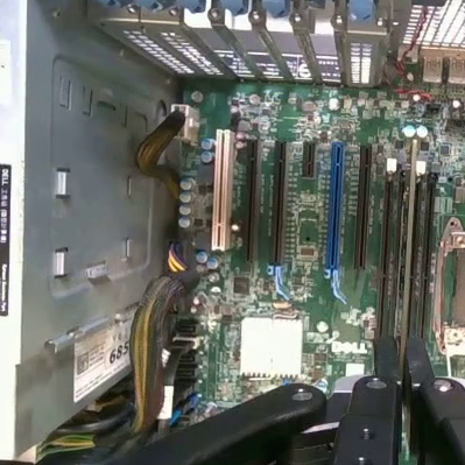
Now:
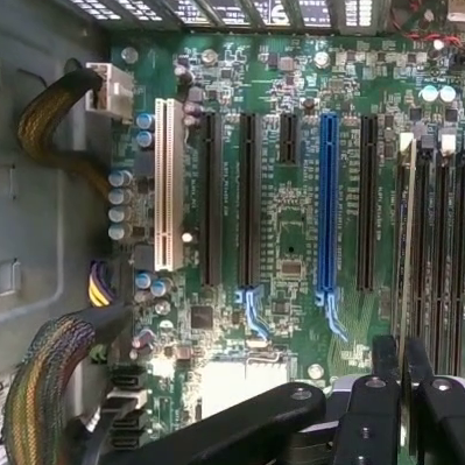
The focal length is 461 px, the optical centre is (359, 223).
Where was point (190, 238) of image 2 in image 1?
[237, 228]
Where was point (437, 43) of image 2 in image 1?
[415, 97]
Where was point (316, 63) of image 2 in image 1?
[329, 106]
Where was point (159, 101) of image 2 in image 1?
[219, 131]
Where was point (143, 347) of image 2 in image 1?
[200, 305]
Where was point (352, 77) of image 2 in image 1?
[355, 117]
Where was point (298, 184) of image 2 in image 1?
[314, 192]
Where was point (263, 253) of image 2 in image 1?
[288, 240]
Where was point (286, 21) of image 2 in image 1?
[309, 75]
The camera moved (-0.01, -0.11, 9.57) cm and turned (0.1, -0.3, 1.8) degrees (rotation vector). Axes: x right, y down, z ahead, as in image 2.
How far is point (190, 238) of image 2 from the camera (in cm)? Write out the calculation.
Match in image 1: (237, 228)
Lens distortion: small
Corrected for the turn = (237, 228) rotated by (-0.1, 0.3, -1.8) degrees = (240, 233)
Disparity in x = 240 - 190 = 50 px
Pixels from centre = 240 - 359 = -119 px
Depth = (focal length * move right - pixels from centre * move ahead) / disparity = (461 * (-0.01) - (-119) * 9.57) / 50 = (-4.61 - (-1138.83)) / 50 = 1134.22 / 50 = 22.7 cm
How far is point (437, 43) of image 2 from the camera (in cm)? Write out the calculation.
Match in image 1: (415, 97)
Lens distortion: small
Corrected for the turn = (415, 97) rotated by (-0.1, 0.3, -1.8) degrees = (413, 96)
Disparity in y = 96 - 43 = 53 px
Pixels from centre = 96 - 223 = -127 px
Depth = (focal length * move down - pixels from centre * move ahead) / disparity = (461 * (-0.11) - (-127) * 9.57) / 53 = (-50.71 - (-1215.39)) / 53 = 1164.68 / 53 = 22.0 cm
